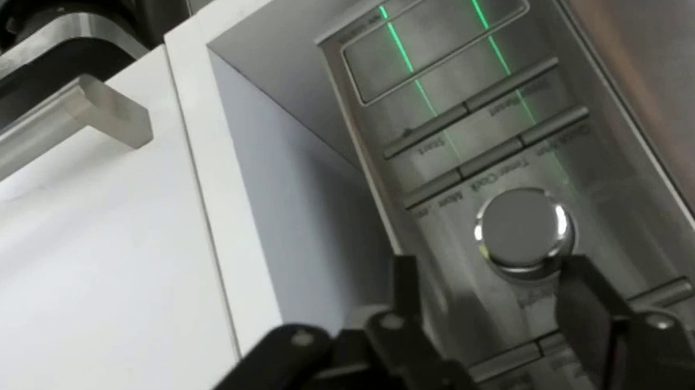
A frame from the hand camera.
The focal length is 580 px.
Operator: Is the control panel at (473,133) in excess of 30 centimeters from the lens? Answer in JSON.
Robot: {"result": false}
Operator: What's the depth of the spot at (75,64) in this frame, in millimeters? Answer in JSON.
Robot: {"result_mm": 485}
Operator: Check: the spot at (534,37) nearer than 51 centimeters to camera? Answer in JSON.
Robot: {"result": true}
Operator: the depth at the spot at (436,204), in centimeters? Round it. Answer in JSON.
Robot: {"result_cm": 20}
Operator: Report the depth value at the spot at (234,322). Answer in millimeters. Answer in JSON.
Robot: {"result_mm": 212}
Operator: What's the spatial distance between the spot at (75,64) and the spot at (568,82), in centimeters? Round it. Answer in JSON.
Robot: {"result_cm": 41}
